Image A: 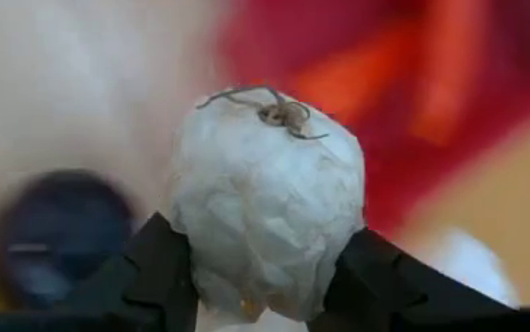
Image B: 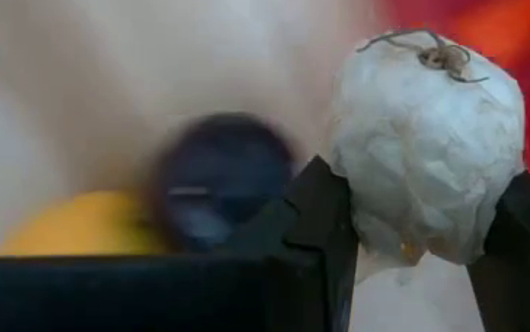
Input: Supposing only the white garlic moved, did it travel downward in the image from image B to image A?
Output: yes
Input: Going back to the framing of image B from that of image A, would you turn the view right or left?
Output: left
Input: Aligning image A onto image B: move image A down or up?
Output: up
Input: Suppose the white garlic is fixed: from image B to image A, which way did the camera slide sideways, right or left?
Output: right
